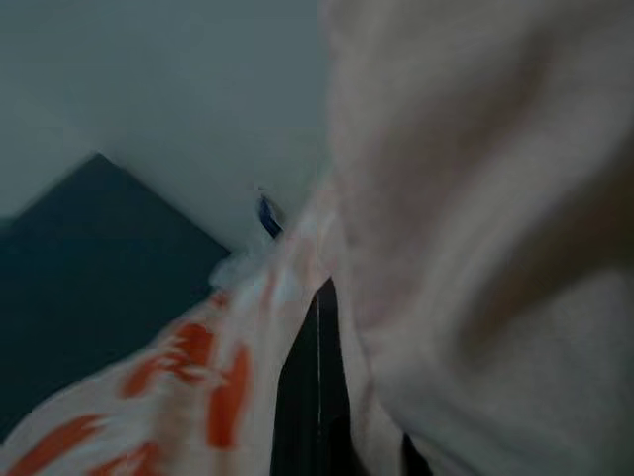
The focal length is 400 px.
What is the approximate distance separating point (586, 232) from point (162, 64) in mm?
960

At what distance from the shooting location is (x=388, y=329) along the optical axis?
70 millimetres

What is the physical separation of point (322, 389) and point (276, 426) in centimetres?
1.0

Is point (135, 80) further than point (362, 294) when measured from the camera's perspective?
Yes

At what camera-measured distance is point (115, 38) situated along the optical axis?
0.861 m

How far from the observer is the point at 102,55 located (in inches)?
35.19

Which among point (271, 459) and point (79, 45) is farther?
point (79, 45)

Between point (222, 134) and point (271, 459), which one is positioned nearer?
point (271, 459)

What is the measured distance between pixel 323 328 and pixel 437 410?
0.023m

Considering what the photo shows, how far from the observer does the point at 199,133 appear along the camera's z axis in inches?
37.70

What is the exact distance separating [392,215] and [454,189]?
0.034 ft

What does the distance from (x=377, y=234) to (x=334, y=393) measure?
0.090 feet

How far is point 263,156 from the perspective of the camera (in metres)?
0.950

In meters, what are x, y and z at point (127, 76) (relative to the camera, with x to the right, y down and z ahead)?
(-0.429, -0.351, 0.909)

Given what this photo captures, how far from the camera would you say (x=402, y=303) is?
0.225ft

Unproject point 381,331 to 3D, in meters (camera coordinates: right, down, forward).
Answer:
(0.011, 0.018, 0.071)

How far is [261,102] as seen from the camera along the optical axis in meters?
0.864

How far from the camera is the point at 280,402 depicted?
72mm

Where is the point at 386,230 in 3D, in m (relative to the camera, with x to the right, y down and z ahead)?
(0.012, 0.000, 0.067)

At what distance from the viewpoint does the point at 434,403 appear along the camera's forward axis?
6.3 cm
